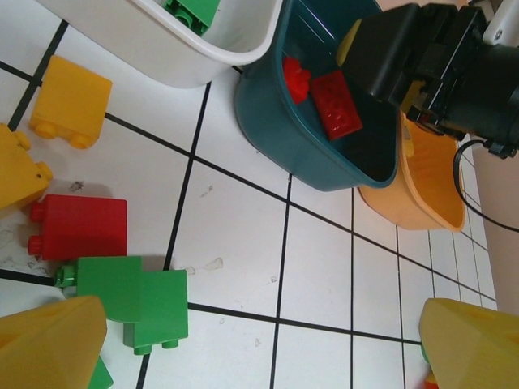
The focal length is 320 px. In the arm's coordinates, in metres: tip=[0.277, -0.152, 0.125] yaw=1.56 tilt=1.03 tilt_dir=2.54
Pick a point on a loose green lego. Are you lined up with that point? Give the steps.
Loose green lego: pixel (134, 300)
Where the gripper would land if it went straight down: (140, 310)
Offset right in the image ~ -0.003 m
Offset up in the image ~ 0.005 m
Image right, in the arm's axes = (cos(yaw), sin(yaw)) = (cos(1.56), sin(1.56)) = (0.011, 1.000)
Image up, in the arm's axes = (-sin(yaw), cos(yaw)) = (-1.000, 0.011)
Move = offset right * image right + offset up * image up = -0.003 * (0.011, 1.000) + 0.005 * (-1.000, 0.011) = (-0.005, -0.003) m
New position = tip + move = (0.277, -0.152) + (-0.005, -0.003) = (0.272, -0.155) m
Distance to move = sqrt((-0.005)**2 + (-0.003)**2) = 0.006 m
Lined up (within 0.02 m)? 0.006 < 0.02, so yes
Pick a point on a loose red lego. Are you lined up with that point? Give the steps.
Loose red lego: pixel (79, 227)
Where the gripper would land if it went straight down: (140, 310)
Offset right in the image ~ -0.029 m
Offset up in the image ~ 0.039 m
Image right, in the arm's axes = (cos(yaw), sin(yaw)) = (cos(1.56), sin(1.56)) = (0.011, 1.000)
Image up, in the arm's axes = (-sin(yaw), cos(yaw)) = (-1.000, 0.011)
Move = offset right * image right + offset up * image up = -0.029 * (0.011, 1.000) + 0.039 * (-1.000, 0.011) = (-0.039, -0.029) m
New position = tip + move = (0.277, -0.152) + (-0.039, -0.029) = (0.238, -0.181) m
Distance to move = sqrt((-0.039)**2 + (-0.029)**2) = 0.049 m
Lined up (within 0.02 m)? 0.049 >= 0.02, so no
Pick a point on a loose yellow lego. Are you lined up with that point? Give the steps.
Loose yellow lego: pixel (71, 101)
Where the gripper would land if it went straight down: (140, 310)
Offset right in the image ~ -0.045 m
Offset up in the image ~ 0.105 m
Image right, in the arm's axes = (cos(yaw), sin(yaw)) = (cos(1.56), sin(1.56)) = (0.011, 1.000)
Image up, in the arm's axes = (-sin(yaw), cos(yaw)) = (-1.000, 0.011)
Move = offset right * image right + offset up * image up = -0.045 * (0.011, 1.000) + 0.105 * (-1.000, 0.011) = (-0.105, -0.044) m
New position = tip + move = (0.277, -0.152) + (-0.105, -0.044) = (0.172, -0.196) m
Distance to move = sqrt((-0.105)**2 + (-0.044)**2) = 0.114 m
Lined up (within 0.02 m)? 0.114 >= 0.02, so no
